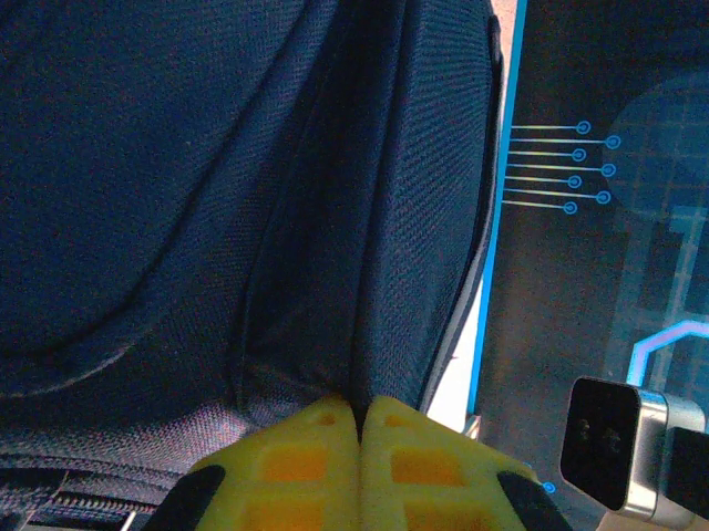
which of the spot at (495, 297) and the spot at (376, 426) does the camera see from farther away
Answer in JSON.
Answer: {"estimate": "spot at (495, 297)"}
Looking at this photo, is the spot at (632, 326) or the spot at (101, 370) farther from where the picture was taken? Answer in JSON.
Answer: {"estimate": "spot at (632, 326)"}
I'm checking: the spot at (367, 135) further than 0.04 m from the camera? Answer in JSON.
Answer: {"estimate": true}
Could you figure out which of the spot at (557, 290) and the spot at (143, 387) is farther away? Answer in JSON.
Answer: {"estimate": "spot at (557, 290)"}
